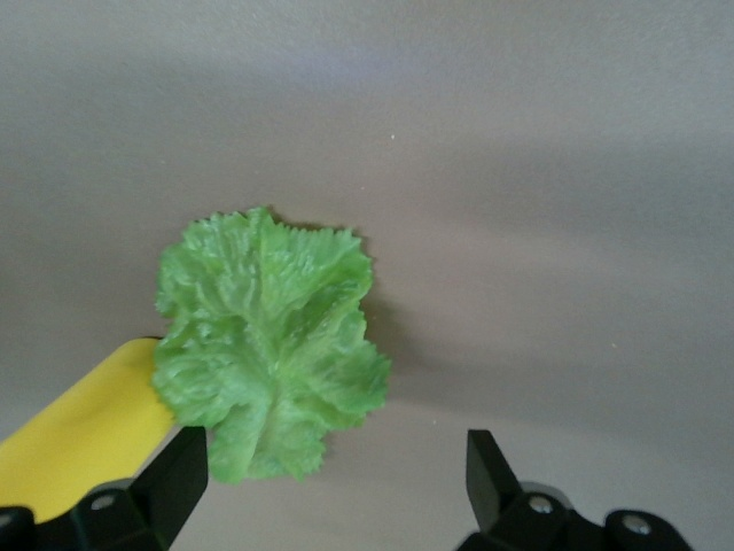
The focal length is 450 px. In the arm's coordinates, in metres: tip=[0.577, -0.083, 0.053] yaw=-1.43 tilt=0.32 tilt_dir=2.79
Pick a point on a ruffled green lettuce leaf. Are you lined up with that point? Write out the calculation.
Ruffled green lettuce leaf: at (266, 340)
Spot straight below the gripper: (356, 381)
Gap right in the image ≈ -0.044 m
Gap up in the image ≈ 0.012 m
Image right, in the arm's axes = (cos(yaw), sin(yaw)) = (cos(-1.43), sin(-1.43)) = (0.140, -0.990)
Image up, in the arm's axes = (-sin(yaw), cos(yaw)) = (0.990, 0.140)
Move = gap right × image right + gap up × image up = -0.044 × (0.140, -0.990) + 0.012 × (0.990, 0.140) = (0.006, 0.045) m
Target = tip + move = (0.577, -0.083) + (0.006, 0.045) = (0.583, -0.038) m
Length of the move = √(0.006² + 0.045²) = 0.045 m
Lined up (within 0.02 m)? 0.045 ≥ 0.02, so no
